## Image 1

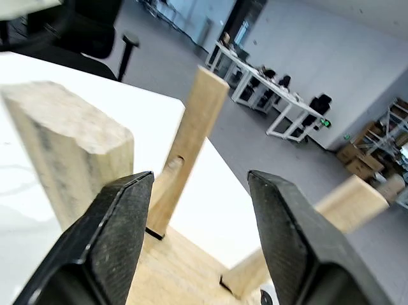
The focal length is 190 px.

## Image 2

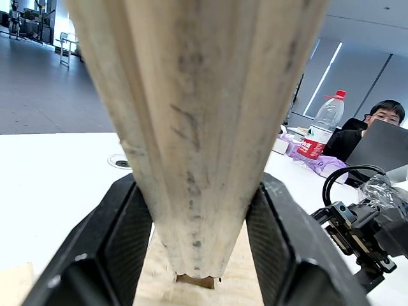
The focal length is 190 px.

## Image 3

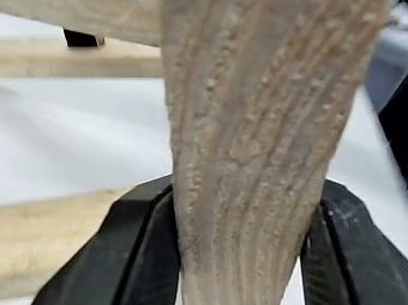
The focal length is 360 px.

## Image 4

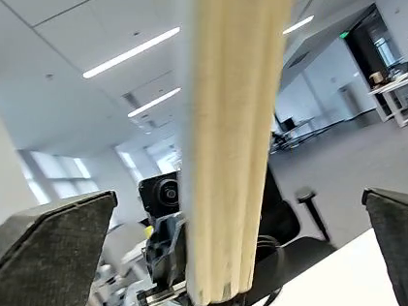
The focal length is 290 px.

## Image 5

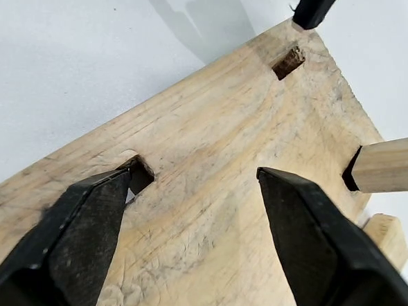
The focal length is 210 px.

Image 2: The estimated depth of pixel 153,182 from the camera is 6.5 centimetres.
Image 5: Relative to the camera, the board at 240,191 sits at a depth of 12.1 centimetres.
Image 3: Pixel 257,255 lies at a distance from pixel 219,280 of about 1.3 centimetres.
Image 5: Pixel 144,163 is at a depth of 10.2 centimetres.
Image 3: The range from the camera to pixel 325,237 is 6.4 centimetres.
